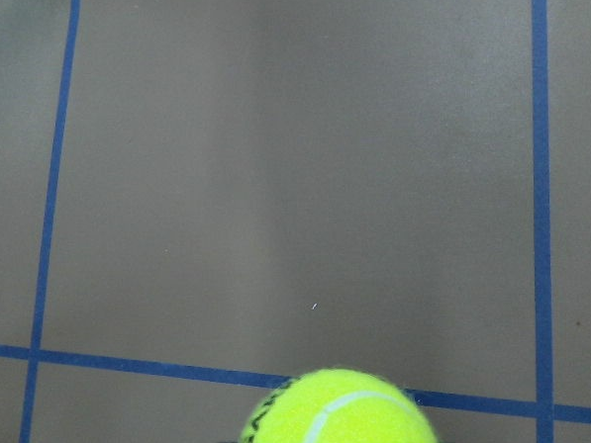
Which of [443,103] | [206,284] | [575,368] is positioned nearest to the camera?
[575,368]

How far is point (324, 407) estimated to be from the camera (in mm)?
133

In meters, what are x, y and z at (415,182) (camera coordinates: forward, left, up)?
(0.335, -0.088, 0.029)

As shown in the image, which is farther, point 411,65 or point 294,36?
point 294,36

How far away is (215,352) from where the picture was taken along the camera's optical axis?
35.4cm

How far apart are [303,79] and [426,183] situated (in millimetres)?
129

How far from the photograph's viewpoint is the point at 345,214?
34.4cm

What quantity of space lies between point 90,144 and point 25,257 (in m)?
0.116

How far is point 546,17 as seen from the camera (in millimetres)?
327

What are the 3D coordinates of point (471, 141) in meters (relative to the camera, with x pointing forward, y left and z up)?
(0.329, -0.127, 0.058)

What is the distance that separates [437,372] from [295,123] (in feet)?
0.696

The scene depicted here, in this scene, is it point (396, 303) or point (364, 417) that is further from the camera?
point (396, 303)

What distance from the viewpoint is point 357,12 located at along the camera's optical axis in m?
0.362

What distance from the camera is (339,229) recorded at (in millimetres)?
344

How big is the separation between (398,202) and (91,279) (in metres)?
0.262

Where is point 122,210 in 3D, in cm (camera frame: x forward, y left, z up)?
(39.0, 14.8, 1.0)

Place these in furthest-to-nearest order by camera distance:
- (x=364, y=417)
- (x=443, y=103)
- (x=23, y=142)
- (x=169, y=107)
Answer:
(x=23, y=142), (x=169, y=107), (x=443, y=103), (x=364, y=417)

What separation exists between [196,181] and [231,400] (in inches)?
6.87

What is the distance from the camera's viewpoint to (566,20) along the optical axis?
1.061 feet

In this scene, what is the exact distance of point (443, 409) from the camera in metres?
0.311

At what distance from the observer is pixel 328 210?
348 millimetres

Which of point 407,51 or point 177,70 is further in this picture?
point 177,70

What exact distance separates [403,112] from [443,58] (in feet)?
0.164
